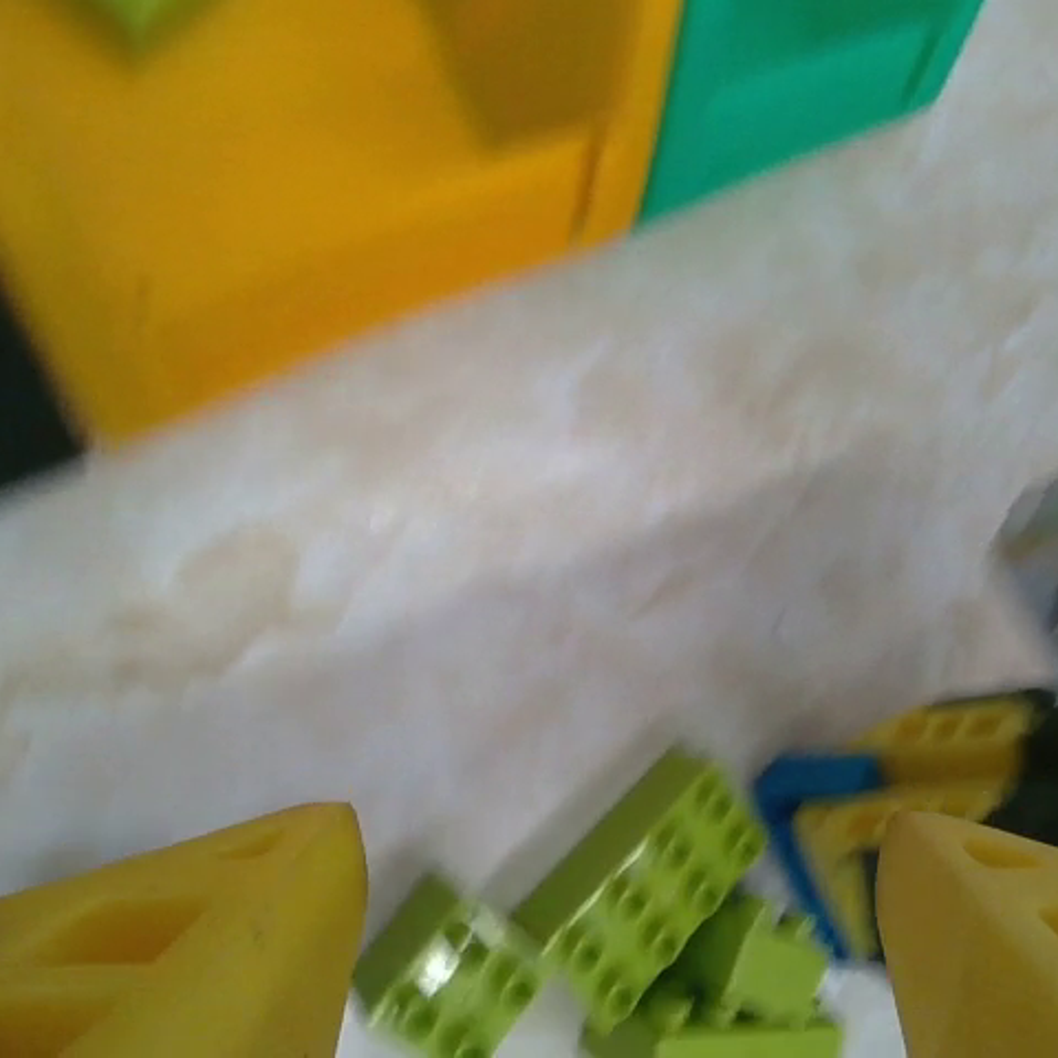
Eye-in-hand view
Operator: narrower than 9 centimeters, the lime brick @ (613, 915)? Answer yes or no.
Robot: Yes
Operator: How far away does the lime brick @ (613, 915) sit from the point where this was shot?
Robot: About 8.2 inches
